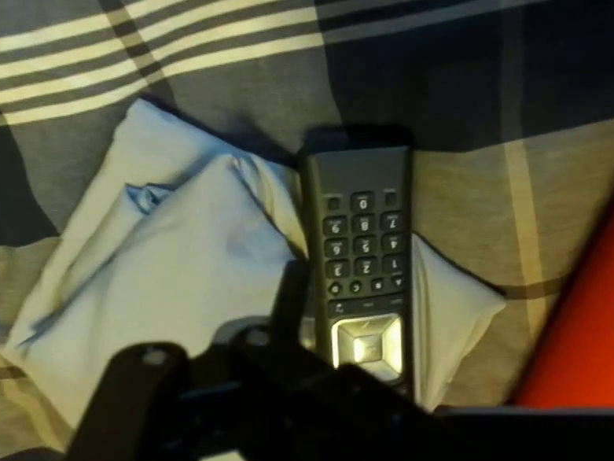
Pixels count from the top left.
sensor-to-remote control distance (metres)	0.256
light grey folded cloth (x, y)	187,245
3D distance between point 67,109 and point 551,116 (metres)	0.215
